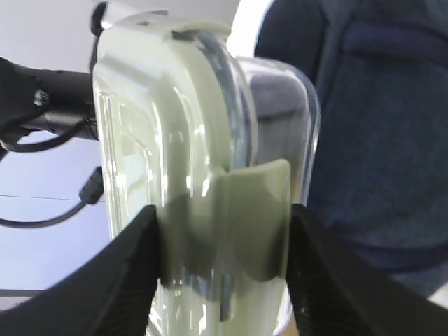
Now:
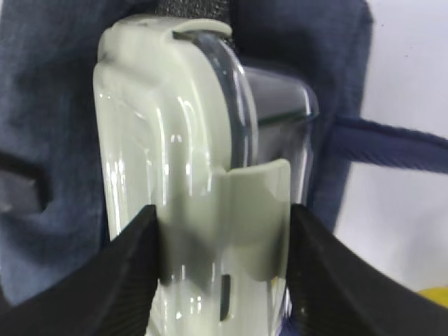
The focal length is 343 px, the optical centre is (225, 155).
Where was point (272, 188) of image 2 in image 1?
moved
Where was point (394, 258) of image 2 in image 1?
out of view
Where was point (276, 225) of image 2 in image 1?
moved
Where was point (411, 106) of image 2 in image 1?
out of view
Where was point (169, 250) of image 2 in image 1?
moved
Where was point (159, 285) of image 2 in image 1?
moved
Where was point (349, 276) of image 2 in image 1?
on the gripper
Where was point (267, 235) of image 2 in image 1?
moved
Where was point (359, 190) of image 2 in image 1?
out of view
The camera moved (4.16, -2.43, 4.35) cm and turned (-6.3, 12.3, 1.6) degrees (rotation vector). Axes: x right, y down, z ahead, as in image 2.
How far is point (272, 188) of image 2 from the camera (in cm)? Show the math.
In image 1: it moved, so can't triangulate
Depth by eye ≈ 9.5 cm
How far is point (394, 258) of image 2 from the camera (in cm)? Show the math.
In image 1: out of view, so can't triangulate
Depth by eye ≈ 25.3 cm
